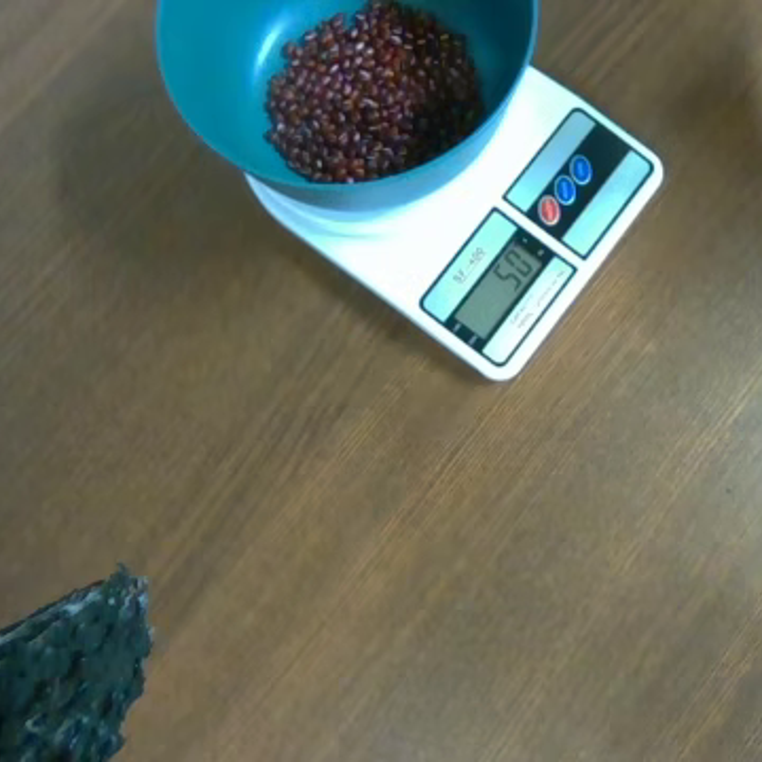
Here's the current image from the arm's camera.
State whether the bowl @ [223, 39] appears left or right of the gripper.
left

How far ahead along the tool axis is the bowl @ [223, 39] from the TCP? (Unit: millimeters) Number only.
302

Along the tool's up/down axis, how far is the bowl @ [223, 39] from the gripper's pointing line? (Unit: millimeters) Number only. Positive means up.
76

